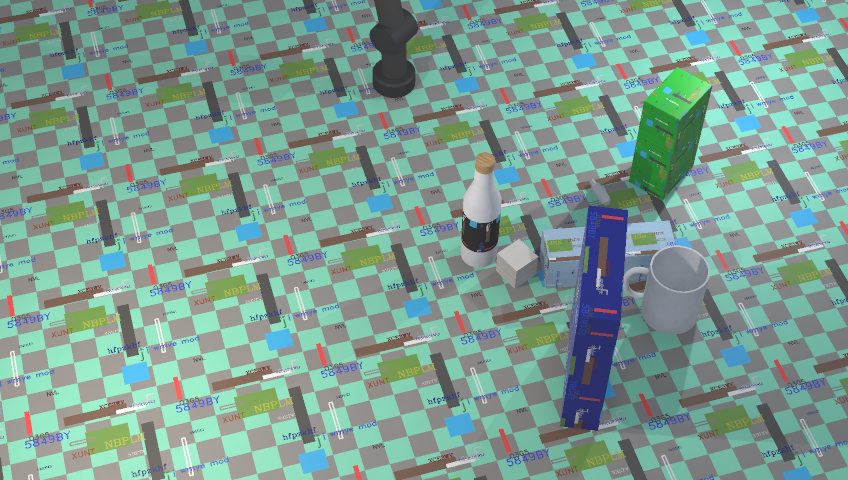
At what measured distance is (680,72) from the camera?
2.38 m

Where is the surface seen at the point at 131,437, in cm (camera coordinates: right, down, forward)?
(-43.5, 29.4, 217.2)

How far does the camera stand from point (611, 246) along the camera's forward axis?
2045 millimetres

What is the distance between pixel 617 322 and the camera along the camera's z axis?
6.463ft

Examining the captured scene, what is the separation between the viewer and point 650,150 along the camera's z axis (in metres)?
2.41

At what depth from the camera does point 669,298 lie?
2233 mm

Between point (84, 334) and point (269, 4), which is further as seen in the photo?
point (269, 4)

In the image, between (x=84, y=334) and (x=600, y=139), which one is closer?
(x=84, y=334)

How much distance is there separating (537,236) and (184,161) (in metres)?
0.62

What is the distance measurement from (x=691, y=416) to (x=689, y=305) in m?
0.17

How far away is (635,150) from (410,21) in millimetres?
448

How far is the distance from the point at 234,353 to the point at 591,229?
0.60 m

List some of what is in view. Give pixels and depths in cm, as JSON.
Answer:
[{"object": "bottle", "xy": [481, 215], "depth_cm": 227.5}, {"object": "plug", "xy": [599, 192], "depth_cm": 246.1}]

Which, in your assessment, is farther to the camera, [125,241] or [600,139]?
[600,139]

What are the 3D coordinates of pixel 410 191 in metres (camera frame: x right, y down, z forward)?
(-0.023, -0.082, 2.478)

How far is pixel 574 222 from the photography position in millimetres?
2441

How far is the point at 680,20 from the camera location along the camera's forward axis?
2751 millimetres

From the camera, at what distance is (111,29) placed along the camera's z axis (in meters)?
2.71
